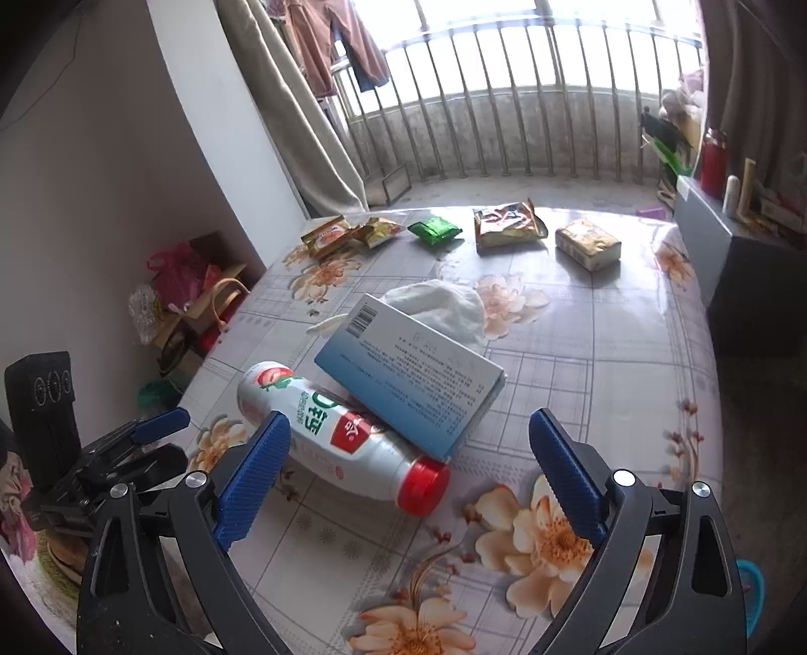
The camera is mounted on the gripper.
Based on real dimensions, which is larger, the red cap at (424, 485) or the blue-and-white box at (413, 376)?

blue-and-white box

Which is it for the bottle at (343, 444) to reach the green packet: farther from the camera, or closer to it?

farther

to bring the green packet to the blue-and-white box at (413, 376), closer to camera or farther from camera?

closer

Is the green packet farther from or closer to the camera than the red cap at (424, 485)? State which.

farther

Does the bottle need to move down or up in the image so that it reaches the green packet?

up

